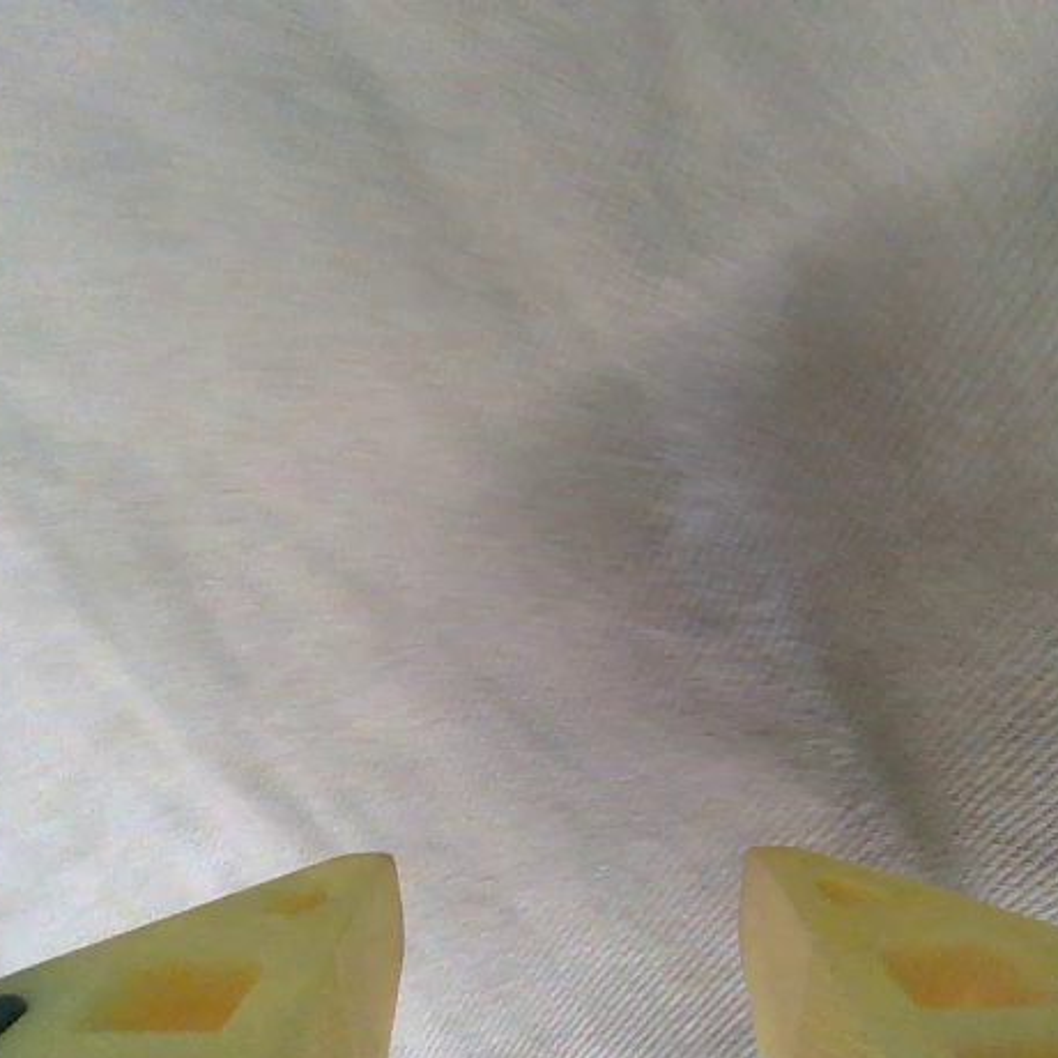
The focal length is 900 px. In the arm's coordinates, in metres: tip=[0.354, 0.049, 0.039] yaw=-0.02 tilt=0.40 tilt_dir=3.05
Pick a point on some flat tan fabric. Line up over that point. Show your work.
Flat tan fabric: at (555, 415)
Spot straight below the gripper: (652, 743)
Offset right in the picture ~ -0.012 m
Offset up in the picture ~ 0.043 m
Picture right, in the arm's axes = (cos(yaw), sin(yaw)) = (cos(-0.02), sin(-0.02)) = (1.000, -0.020)
Picture up, in the arm's axes = (-sin(yaw), cos(yaw)) = (0.020, 1.000)
Move = offset right * picture right + offset up * picture up = -0.012 * (1.000, -0.020) + 0.043 * (0.020, 1.000) = (-0.011, 0.043) m
Target = tip + move = (0.354, 0.049) + (-0.011, 0.043) = (0.343, 0.092) m
Distance to move = sqrt((-0.011)**2 + 0.043**2) = 0.044 m
Lined up before the move (within 0.02 m)? 0.044 >= 0.02, so no
